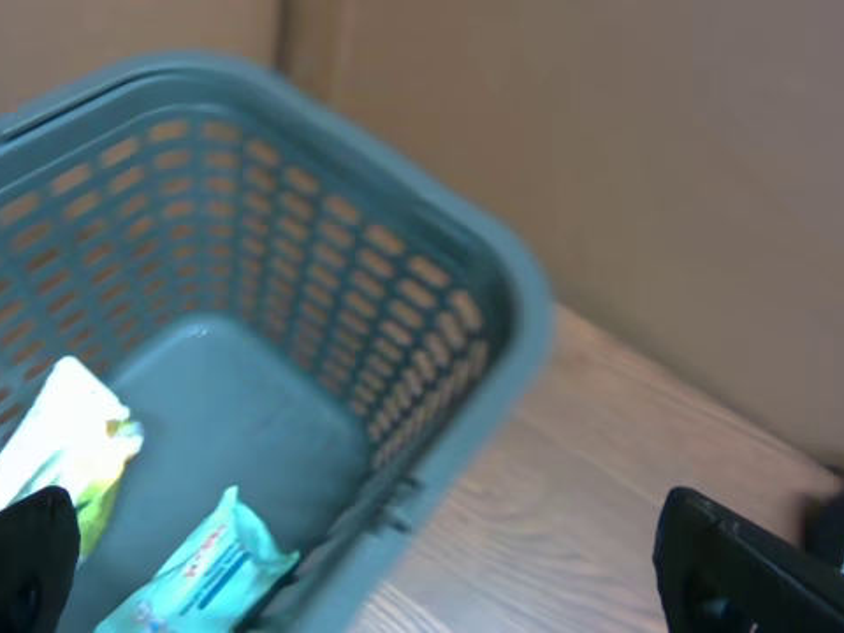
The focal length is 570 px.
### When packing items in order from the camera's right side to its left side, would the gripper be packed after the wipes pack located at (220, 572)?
no

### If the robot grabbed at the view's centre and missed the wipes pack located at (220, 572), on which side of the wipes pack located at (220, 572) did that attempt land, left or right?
right

